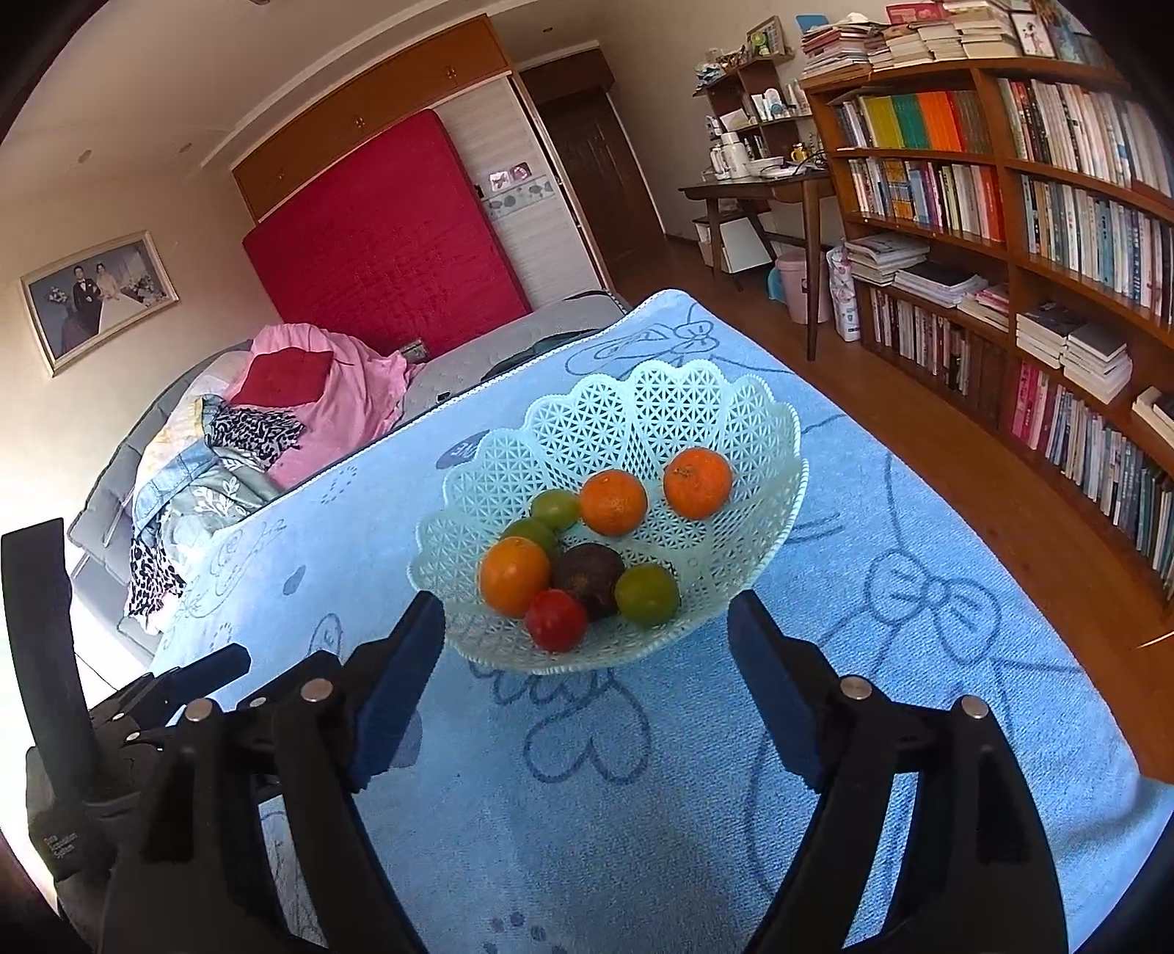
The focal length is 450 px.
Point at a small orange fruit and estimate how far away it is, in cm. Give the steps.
Location: (698, 478)
Opposite edges: (672, 508), (722, 457)
Size in pixels = sqrt((722 - 672)^2 + (508 - 457)^2) = 71 px
Real size: about 3.8 cm
Depth = focal length * real size / size in pixels = 450 * 3.8 / 71 = 24.1 cm
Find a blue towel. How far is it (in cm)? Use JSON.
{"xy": [613, 809], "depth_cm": 14.8}
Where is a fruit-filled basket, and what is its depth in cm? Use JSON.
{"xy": [585, 442], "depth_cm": 31.7}
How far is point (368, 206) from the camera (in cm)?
243.6
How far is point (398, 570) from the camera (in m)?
0.33
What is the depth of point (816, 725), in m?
0.07
